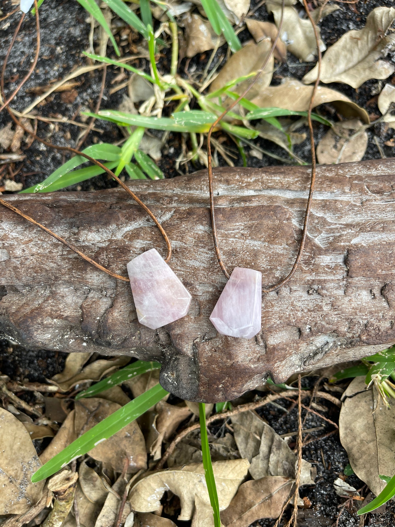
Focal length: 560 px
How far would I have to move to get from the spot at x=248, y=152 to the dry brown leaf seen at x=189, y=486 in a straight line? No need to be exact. around 7 inches
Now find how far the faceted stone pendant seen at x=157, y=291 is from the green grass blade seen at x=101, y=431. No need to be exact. around 3 inches
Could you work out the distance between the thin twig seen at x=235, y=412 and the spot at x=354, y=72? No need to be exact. around 8 inches
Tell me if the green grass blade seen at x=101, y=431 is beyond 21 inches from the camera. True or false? false
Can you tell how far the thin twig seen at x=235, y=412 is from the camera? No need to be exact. around 11 inches
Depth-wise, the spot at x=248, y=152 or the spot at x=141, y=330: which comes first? the spot at x=141, y=330
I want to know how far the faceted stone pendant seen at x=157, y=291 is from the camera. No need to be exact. around 9 inches
